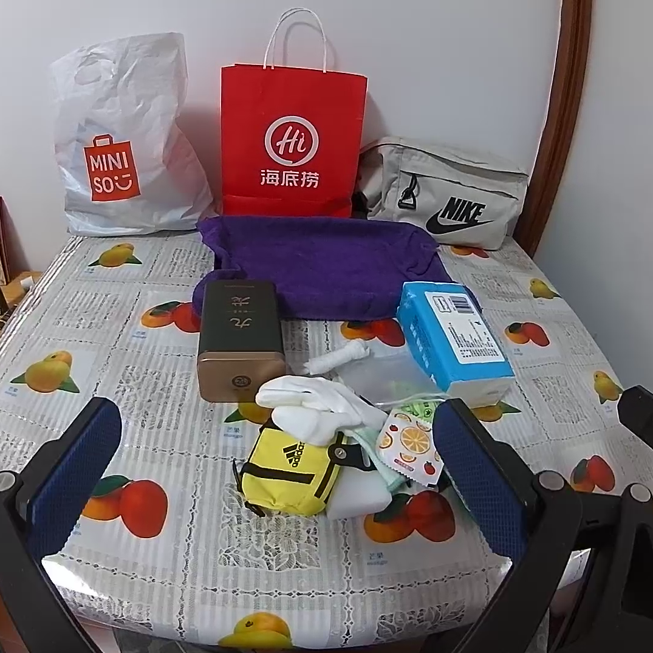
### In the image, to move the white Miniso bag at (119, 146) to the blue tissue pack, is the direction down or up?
down

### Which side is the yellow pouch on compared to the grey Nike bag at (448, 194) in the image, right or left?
left

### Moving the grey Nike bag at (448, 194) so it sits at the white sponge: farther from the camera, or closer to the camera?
closer

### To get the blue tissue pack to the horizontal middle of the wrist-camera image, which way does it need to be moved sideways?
left

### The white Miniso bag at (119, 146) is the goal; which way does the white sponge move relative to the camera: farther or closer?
farther

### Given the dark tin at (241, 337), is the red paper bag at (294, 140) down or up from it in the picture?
up

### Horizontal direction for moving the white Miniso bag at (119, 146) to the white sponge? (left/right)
right

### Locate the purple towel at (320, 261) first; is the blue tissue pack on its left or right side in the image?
right

